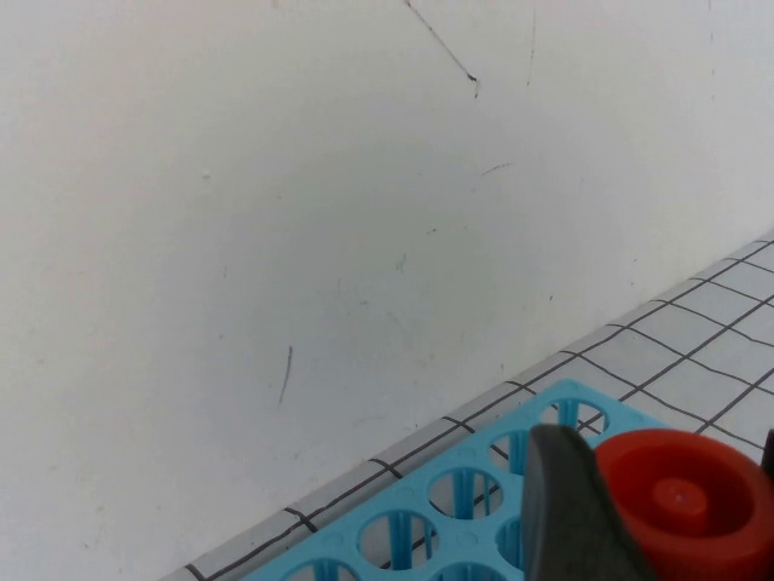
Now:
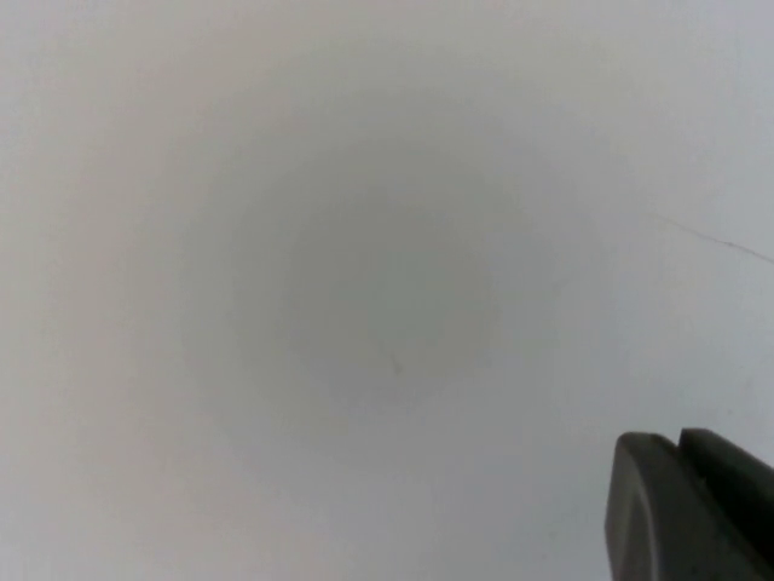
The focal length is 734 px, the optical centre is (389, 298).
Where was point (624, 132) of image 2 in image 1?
out of view
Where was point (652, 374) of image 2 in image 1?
[240, 177]
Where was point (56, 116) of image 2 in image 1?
out of view
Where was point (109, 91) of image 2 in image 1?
out of view
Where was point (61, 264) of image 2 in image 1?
out of view
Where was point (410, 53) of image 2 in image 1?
out of view
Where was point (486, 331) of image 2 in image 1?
out of view
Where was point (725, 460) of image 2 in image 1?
on the gripper
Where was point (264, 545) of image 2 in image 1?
out of view
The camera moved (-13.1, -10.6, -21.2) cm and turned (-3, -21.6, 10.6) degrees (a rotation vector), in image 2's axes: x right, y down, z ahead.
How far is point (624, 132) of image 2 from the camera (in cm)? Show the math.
Same point in image 1: out of view, so can't triangulate
Estimated depth ≈ 42.1 cm
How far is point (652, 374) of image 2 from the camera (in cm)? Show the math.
Same point in image 1: (240, 177)
Lens distortion: small
Corrected for the turn = (240, 177) rotated by (3, 21.6, -10.6) degrees = (495, 142)
Shift in y = 142 - 374 = -232 px
Pixels from centre = 142 - 298 = -156 px
Depth = (focal length * move down - pixels from centre * move ahead) / shift = (734 * (-10.6) - (-156) * (-21.2)) / (-232) = (-7780.4 - 3307.2) / (-232) = -11087.6 / (-232) = 47.8 cm
